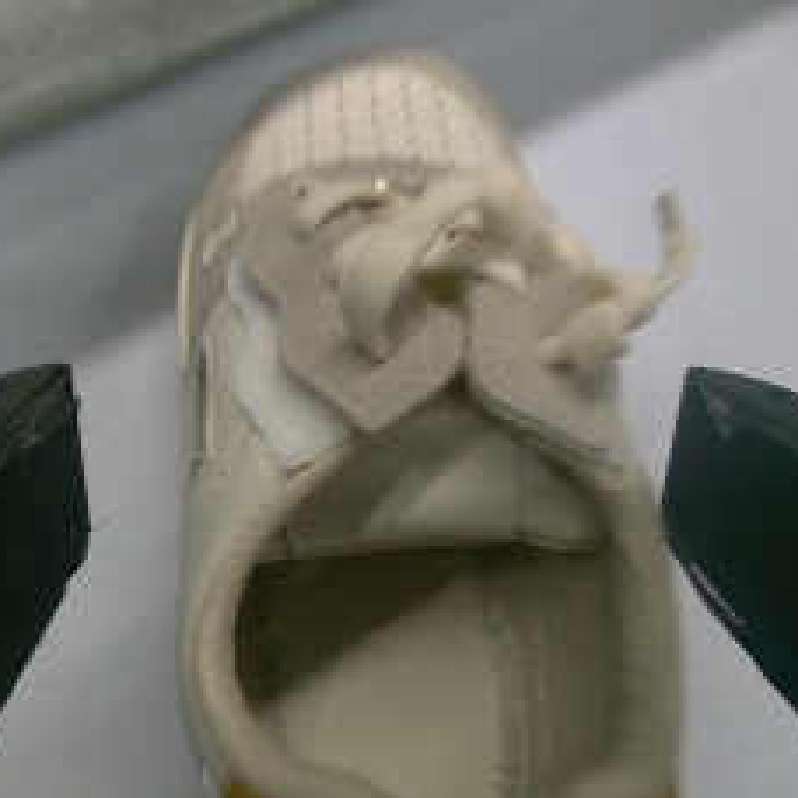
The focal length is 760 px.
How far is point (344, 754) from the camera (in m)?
0.136
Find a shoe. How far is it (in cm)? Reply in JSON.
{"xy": [428, 652], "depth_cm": 14.3}
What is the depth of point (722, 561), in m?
0.089
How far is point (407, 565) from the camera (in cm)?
14.8
